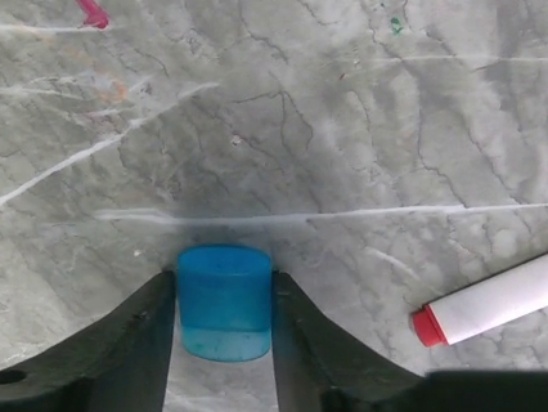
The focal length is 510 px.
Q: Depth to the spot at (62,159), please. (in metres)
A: Approximately 0.127 meters
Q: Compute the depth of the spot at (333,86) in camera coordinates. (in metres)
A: Approximately 0.123 meters
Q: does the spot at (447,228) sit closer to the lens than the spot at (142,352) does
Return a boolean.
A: False
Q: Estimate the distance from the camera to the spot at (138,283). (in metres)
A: Approximately 0.148 meters
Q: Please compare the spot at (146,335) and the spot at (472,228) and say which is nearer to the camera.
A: The spot at (146,335)
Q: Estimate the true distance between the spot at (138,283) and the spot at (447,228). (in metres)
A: Approximately 0.090 meters
